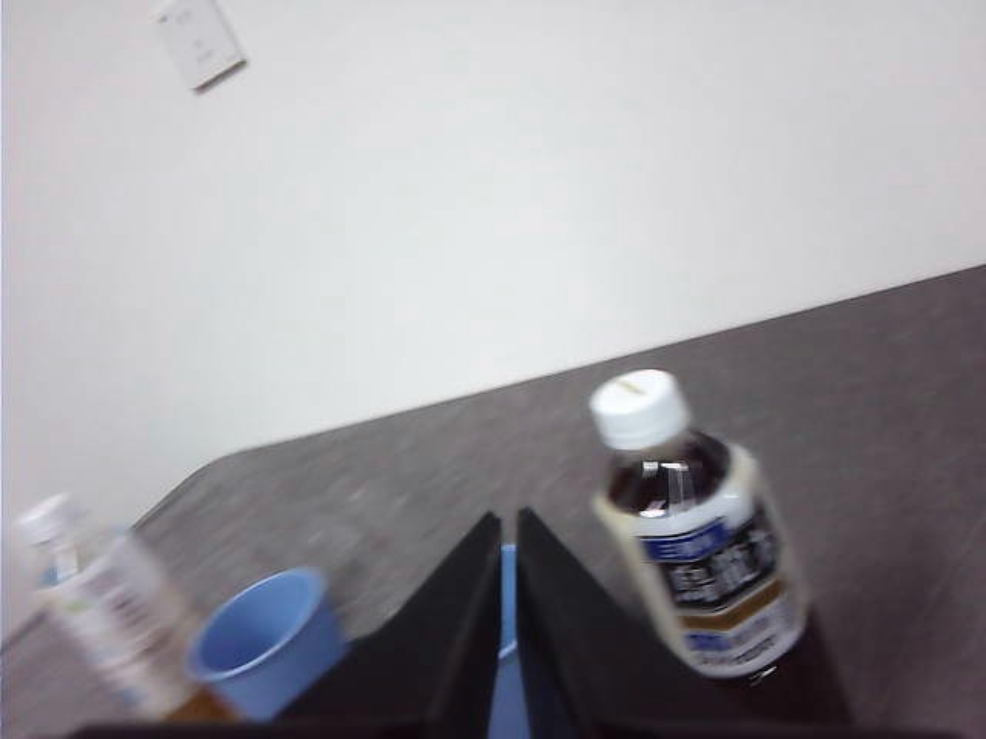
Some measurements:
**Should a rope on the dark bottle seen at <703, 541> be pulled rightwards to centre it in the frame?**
no

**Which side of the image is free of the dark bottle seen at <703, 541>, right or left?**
left

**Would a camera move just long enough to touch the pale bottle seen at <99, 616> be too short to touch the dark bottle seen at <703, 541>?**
no

